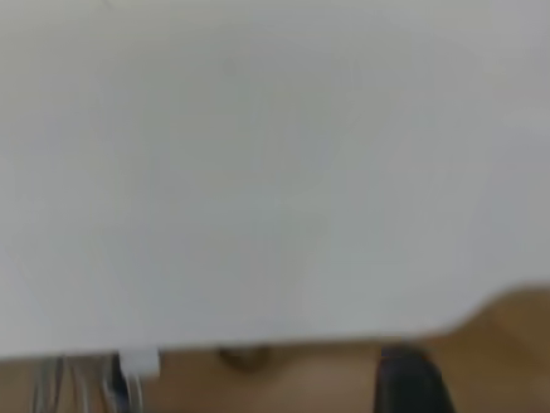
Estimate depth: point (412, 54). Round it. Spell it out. Forty-nine centimetres.
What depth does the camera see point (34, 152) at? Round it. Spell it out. Forty-eight centimetres.
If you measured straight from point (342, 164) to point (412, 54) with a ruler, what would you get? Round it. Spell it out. Eight centimetres.
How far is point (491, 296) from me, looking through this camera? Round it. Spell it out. Forty-six centimetres.
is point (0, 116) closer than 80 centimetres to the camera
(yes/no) Yes.
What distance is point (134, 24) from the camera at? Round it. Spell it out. Fifty centimetres.
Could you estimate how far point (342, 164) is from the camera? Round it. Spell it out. Forty-eight centimetres.
